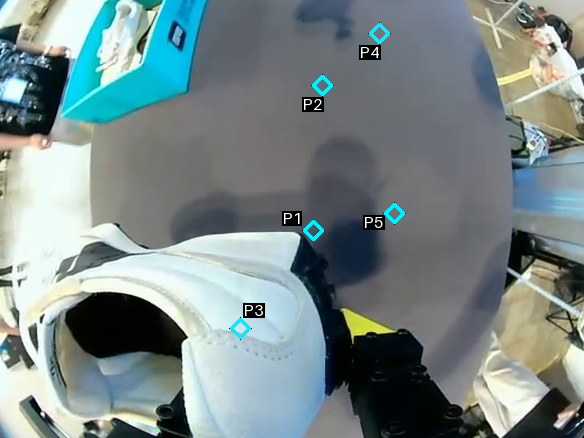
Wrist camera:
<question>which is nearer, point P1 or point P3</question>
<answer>point P3</answer>
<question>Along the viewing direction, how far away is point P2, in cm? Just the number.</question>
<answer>36</answer>
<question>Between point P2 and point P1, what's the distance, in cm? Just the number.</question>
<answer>25</answer>
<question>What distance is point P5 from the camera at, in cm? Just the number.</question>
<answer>36</answer>
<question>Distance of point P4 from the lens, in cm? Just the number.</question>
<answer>33</answer>
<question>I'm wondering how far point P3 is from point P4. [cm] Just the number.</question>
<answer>50</answer>
